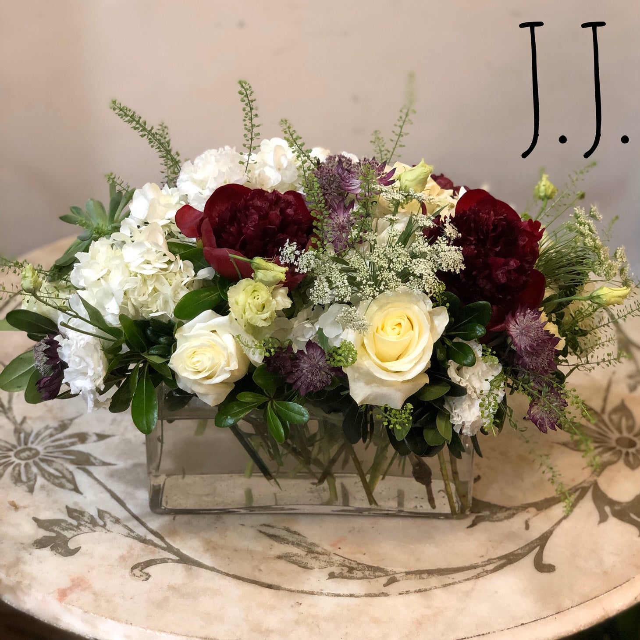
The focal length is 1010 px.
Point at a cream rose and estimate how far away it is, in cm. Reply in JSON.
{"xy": [394, 347], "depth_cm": 70.4}
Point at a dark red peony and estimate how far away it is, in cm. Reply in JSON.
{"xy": [497, 255], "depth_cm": 72.0}
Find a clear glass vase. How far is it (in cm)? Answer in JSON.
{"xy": [295, 470], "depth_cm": 84.2}
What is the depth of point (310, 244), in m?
0.725
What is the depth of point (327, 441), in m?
0.823
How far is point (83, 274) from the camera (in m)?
0.742
